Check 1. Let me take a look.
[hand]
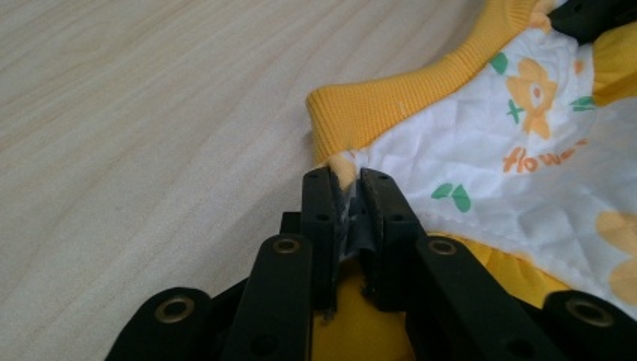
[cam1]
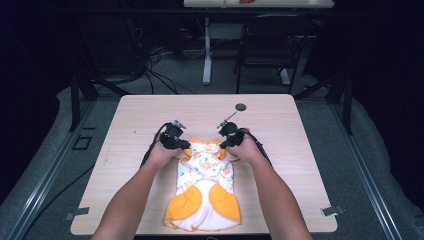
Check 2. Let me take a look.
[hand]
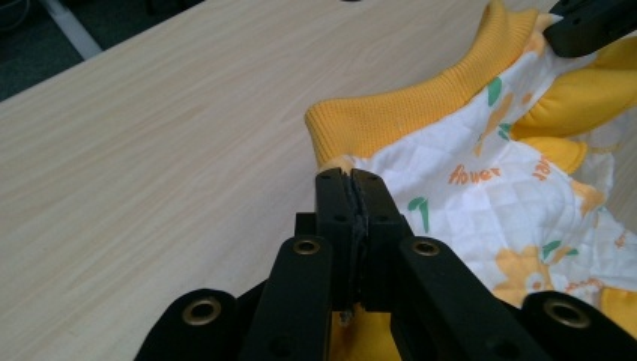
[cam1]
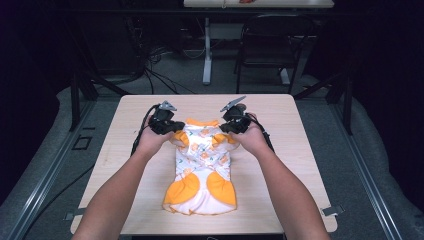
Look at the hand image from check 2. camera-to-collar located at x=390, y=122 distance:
11.2 centimeters
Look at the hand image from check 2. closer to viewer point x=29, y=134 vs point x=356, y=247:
point x=356, y=247
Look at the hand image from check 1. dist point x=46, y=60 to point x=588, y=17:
19.4 centimeters
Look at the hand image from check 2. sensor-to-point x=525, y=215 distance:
11.6 centimeters
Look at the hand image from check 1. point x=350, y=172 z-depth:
9.1 centimeters
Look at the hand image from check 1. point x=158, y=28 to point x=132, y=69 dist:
2.1 centimeters
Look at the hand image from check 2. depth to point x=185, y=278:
19.5 centimeters
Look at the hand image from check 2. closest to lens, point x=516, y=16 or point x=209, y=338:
point x=209, y=338
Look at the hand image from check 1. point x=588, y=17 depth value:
11.2 centimeters
